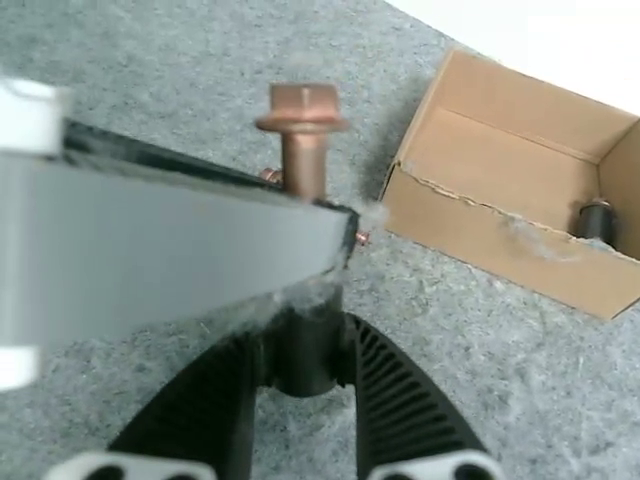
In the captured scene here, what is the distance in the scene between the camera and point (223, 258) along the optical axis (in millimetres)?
70

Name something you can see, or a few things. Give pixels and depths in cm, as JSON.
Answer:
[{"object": "dark sleeve", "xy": [303, 352], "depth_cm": 11.8}]

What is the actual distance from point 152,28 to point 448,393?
1.137 feet

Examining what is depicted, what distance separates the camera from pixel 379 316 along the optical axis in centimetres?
23.9

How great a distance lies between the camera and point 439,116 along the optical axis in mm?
361

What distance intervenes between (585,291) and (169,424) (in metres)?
0.243

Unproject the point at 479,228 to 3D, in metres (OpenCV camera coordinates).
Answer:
(0.080, -0.007, 0.247)

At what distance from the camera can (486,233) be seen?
248mm

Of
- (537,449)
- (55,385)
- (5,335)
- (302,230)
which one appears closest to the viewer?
(5,335)

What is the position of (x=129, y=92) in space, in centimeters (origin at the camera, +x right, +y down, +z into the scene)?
(-14.0, -10.2, 31.2)

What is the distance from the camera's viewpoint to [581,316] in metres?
0.265

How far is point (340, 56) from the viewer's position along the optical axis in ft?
1.276

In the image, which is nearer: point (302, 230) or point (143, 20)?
point (302, 230)

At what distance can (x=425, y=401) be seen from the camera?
9.3cm

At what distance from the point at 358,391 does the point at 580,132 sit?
324 millimetres

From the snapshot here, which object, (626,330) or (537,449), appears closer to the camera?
(537,449)

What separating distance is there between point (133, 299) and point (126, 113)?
280 mm

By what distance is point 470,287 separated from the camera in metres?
0.263
